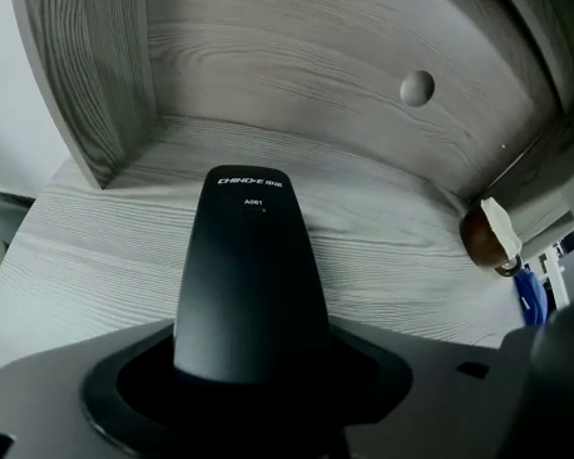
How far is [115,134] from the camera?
0.107m

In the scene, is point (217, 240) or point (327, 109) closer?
point (217, 240)

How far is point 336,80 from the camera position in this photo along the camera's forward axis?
171 millimetres

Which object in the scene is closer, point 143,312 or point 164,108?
point 143,312

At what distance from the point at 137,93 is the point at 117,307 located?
18.7 centimetres

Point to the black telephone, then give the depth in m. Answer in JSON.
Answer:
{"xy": [252, 277], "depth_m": 0.088}

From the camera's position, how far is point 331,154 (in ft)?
0.740

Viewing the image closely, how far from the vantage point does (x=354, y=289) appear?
0.147 m

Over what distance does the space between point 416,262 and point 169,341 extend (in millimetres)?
223

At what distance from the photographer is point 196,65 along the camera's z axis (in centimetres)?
13.8

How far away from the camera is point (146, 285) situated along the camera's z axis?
3.78 inches

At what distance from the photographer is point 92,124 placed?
7.8 cm

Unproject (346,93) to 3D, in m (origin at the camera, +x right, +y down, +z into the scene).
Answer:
(0.072, -0.149, 0.184)

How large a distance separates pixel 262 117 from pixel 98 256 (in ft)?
0.704

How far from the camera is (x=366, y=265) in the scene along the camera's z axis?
0.533 feet

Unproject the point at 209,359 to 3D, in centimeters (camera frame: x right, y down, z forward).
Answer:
(-2.9, 5.3, 6.4)

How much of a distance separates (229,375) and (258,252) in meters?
0.057

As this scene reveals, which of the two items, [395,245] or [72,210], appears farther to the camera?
[395,245]
